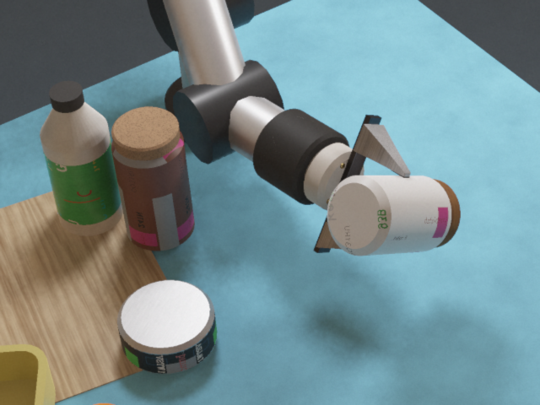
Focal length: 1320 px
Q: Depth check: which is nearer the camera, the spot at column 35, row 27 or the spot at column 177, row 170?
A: the spot at column 177, row 170
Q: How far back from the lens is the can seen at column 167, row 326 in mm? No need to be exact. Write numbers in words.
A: one thousand one hundred thirty millimetres
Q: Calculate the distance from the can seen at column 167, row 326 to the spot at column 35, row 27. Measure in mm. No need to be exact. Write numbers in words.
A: one thousand six hundred sixty-nine millimetres
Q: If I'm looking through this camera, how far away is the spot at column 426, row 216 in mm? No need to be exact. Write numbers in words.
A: one thousand eighty-five millimetres
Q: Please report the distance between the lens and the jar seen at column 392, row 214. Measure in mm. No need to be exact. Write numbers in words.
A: one thousand forty-nine millimetres
